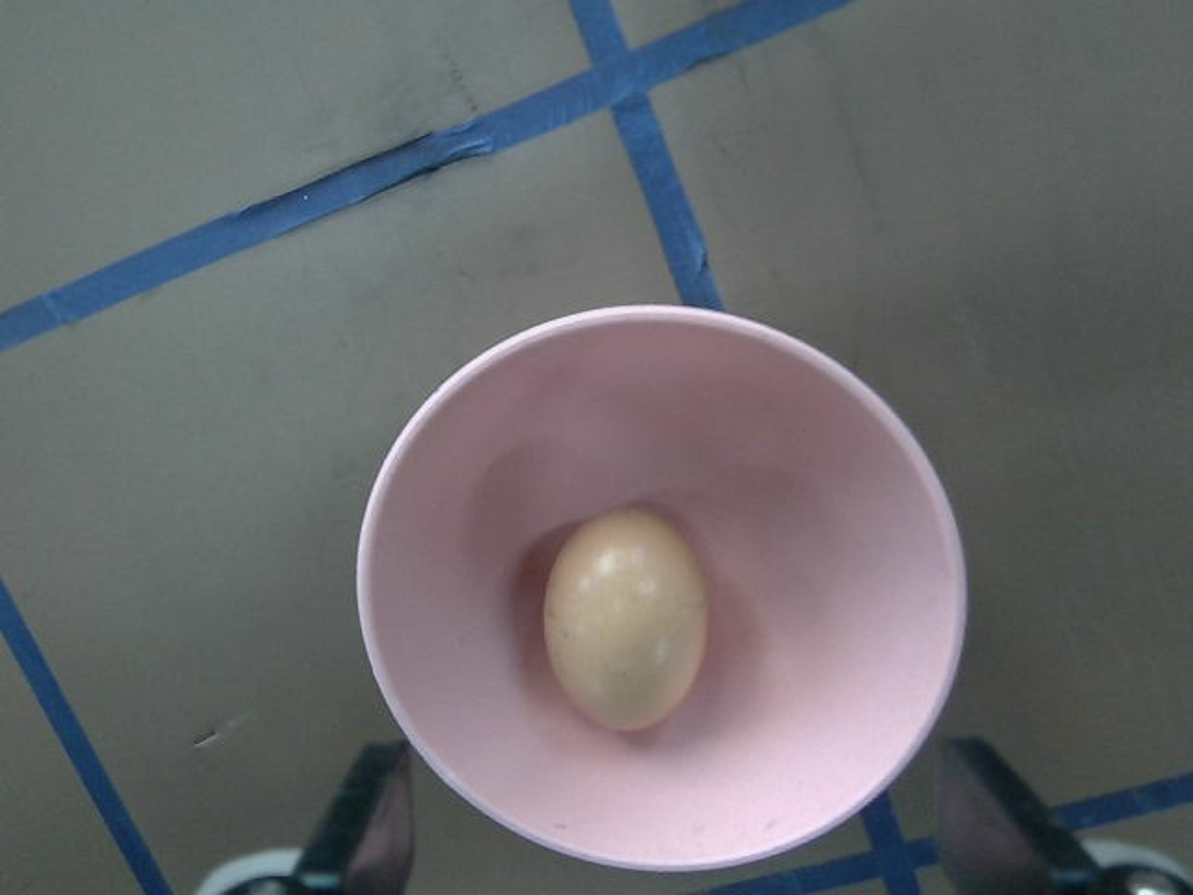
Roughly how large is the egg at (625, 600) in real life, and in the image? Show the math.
True size ≈ 5.6 cm
Edge pixels: (625, 509), (625, 729)
Apparent size = 729 − 509 = 220 px
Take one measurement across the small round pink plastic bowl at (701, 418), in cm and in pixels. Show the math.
True size ≈ 13.3 cm
Edge pixels: (358, 588), (962, 588)
Apparent size = 962 − 358 = 604 px
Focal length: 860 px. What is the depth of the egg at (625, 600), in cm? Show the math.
Depth = focal length × true size / apparent size = 860 × 5.6 / 220 = 21.9 cm
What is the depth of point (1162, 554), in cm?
23.4
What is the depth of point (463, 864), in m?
0.277
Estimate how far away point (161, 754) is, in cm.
27.8
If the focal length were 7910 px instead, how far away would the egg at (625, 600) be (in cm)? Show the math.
Depth = focal length × true size / apparent size = 7910 × 5.6 / 220 = 201.3 cm
